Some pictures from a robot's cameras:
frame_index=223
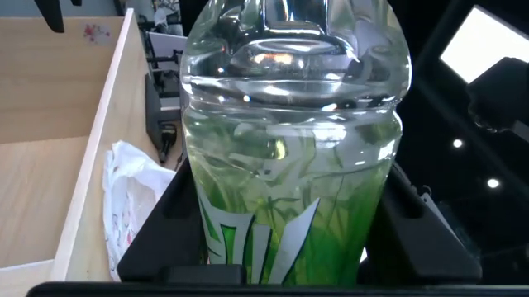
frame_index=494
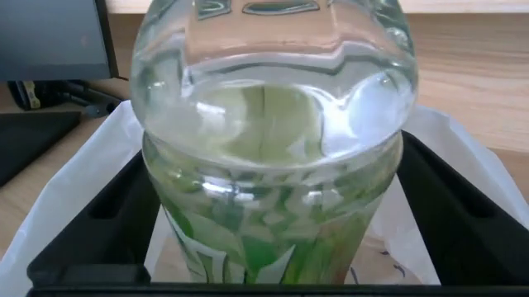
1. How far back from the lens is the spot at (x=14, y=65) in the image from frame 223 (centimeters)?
88.0
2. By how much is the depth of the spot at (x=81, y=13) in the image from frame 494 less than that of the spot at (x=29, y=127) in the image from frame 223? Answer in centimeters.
77.5
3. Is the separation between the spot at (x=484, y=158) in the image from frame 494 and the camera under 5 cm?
no
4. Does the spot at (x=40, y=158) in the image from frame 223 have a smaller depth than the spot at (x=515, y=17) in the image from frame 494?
no
